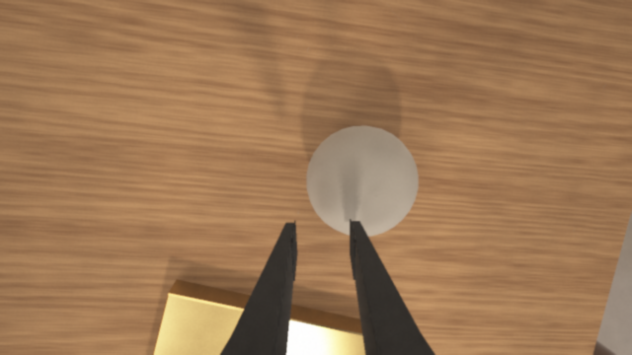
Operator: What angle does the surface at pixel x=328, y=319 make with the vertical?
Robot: ~0°
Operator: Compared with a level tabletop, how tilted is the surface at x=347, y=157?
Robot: ~44°
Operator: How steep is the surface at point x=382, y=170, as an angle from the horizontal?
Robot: ~23°
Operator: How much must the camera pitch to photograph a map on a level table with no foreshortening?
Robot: ~12°
